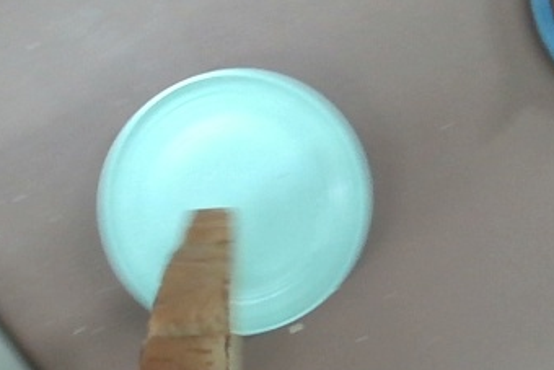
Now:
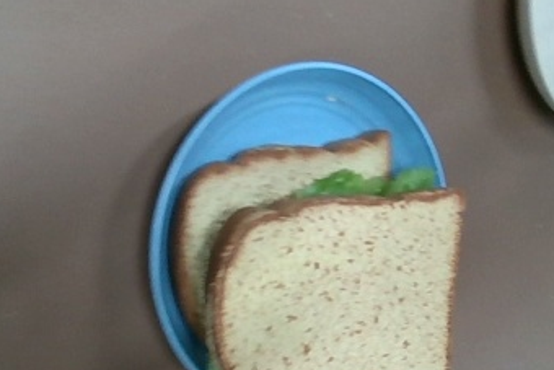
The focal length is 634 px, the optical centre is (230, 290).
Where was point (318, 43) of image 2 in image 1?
out of view
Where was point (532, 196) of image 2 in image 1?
out of view
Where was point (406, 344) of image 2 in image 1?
out of view
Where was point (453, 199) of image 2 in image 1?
out of view
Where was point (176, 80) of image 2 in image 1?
out of view
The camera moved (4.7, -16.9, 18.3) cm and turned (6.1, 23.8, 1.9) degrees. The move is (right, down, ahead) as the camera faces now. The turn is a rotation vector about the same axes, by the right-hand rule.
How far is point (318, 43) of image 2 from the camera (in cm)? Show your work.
Match in image 1: out of view, so can't triangulate
Depth ≈ 36.1 cm
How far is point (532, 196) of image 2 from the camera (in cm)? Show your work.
Match in image 1: out of view, so can't triangulate
Depth ≈ 47.3 cm
